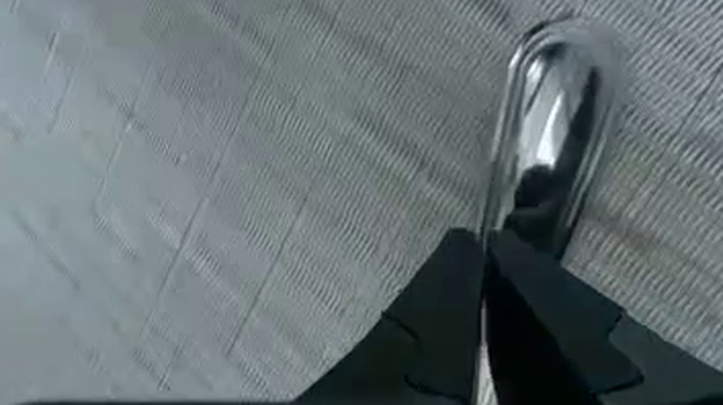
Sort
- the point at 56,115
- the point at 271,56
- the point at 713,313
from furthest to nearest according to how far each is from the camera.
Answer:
the point at 56,115 → the point at 271,56 → the point at 713,313

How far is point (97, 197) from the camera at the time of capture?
0.588 ft

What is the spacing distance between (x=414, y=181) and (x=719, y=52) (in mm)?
59

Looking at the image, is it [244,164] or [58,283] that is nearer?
[244,164]

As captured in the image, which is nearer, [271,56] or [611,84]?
[611,84]

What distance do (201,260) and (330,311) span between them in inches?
1.46

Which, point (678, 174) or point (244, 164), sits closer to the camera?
point (678, 174)

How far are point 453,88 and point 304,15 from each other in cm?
3.8

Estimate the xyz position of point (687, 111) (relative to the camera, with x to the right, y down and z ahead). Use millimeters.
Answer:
(53, -15, 102)

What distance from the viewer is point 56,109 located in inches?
7.30

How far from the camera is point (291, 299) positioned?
0.148 m

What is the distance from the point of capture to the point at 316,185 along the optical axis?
142 millimetres

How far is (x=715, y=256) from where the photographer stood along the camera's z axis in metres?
0.102

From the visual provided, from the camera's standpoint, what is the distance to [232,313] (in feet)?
0.517

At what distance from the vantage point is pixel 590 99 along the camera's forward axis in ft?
0.361

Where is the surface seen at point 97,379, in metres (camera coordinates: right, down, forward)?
(-0.068, 0.046, 0.185)

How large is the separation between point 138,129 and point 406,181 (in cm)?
7.6

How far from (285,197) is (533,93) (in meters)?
0.059

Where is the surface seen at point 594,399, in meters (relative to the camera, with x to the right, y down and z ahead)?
(0.020, 0.017, 0.057)

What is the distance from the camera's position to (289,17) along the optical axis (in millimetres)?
142

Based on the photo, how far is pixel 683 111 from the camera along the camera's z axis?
103 mm

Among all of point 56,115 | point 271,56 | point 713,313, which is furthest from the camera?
point 56,115
